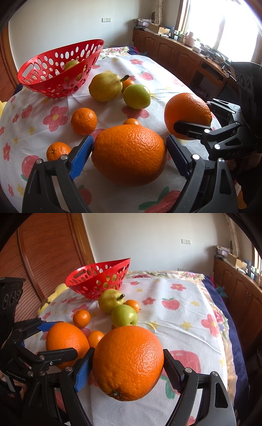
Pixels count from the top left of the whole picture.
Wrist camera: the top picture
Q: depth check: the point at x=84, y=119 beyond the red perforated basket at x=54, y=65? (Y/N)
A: N
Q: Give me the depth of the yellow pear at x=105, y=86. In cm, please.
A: Approximately 17.8 centimetres
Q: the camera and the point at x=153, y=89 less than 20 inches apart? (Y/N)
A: Y
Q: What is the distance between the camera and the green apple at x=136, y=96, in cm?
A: Approximately 18.4 centimetres
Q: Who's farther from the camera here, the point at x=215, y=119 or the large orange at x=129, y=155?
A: The point at x=215, y=119
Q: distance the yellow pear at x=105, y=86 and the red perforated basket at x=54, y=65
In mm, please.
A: Approximately 247 millimetres
